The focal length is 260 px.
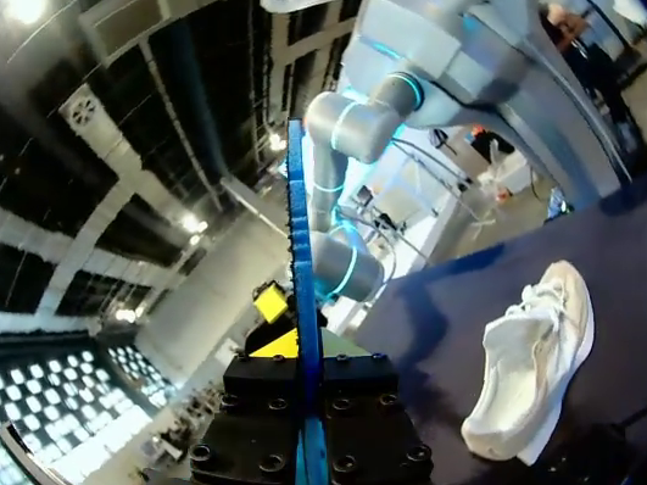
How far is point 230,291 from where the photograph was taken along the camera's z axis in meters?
7.451

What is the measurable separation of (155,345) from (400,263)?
27.020 ft

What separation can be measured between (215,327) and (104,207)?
4.789m

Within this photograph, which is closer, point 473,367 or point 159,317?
point 473,367

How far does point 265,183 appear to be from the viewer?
7.674 m

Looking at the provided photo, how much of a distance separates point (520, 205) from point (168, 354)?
9.412m

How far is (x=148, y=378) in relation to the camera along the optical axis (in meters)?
6.210

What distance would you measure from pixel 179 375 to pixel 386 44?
934.8 cm

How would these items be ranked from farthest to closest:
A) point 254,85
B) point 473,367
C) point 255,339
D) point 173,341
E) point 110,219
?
point 173,341 → point 254,85 → point 110,219 → point 473,367 → point 255,339

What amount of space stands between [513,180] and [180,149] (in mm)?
6551

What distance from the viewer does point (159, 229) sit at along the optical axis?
617.1cm

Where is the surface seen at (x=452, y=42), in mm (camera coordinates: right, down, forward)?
(263, -392, 347)

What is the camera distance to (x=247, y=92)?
544.3cm

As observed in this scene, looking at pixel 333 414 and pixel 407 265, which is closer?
pixel 333 414

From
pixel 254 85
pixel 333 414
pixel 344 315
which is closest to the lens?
pixel 333 414

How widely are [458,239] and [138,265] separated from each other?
7558mm

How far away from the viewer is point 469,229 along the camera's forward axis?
2.330 meters

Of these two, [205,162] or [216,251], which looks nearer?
[205,162]

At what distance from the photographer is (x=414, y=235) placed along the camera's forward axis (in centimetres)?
329.9

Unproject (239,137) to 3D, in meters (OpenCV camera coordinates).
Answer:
(-2.290, -2.869, 6.365)

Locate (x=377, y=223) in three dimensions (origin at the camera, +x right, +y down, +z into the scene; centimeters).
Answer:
(83.9, -29.1, 397.3)

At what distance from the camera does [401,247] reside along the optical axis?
3.578m

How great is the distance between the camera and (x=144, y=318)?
7008 millimetres
